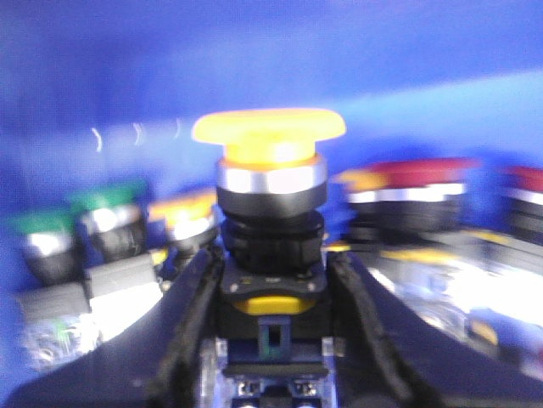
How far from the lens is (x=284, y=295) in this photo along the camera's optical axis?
0.332 ft

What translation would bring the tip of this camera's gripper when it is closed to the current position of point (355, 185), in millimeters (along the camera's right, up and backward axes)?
(44, 34, -100)

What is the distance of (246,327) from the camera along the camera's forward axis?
0.103 m

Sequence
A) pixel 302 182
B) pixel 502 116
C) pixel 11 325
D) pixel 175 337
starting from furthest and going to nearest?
1. pixel 502 116
2. pixel 11 325
3. pixel 302 182
4. pixel 175 337

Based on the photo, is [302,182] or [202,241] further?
[202,241]

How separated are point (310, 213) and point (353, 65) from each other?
15.1cm

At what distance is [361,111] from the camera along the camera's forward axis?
23.4 cm

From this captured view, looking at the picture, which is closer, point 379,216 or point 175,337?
point 175,337

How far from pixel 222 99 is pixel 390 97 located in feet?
0.308

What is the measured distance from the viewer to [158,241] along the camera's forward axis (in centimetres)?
22.0

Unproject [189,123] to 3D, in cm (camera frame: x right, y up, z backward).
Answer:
(-4.6, 3.6, -23.6)

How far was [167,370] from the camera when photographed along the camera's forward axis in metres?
0.061

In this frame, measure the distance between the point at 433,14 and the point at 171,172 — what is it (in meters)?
0.167

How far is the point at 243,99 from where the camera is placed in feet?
0.775

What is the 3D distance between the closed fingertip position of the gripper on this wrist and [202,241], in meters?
0.103

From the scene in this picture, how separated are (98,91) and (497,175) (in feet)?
0.733

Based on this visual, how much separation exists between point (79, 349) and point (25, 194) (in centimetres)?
8.8

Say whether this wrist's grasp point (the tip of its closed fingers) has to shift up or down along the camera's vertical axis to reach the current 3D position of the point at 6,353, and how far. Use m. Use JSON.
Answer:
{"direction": "down", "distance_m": 0.049}

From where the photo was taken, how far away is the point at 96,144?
0.776 ft

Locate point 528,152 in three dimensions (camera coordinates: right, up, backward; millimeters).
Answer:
(140, 19, -231)

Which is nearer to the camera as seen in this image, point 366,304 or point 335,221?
point 366,304

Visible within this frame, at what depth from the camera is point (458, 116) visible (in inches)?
9.13

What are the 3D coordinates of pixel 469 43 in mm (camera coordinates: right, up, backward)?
(108, 78, -231)

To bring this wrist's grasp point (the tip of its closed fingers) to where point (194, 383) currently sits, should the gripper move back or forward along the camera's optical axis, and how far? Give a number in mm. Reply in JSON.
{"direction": "back", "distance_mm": 38}

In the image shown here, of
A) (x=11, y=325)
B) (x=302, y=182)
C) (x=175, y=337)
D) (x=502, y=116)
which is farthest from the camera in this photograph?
(x=502, y=116)

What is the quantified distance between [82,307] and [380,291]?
0.564ft

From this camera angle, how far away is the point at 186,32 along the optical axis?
0.214 m
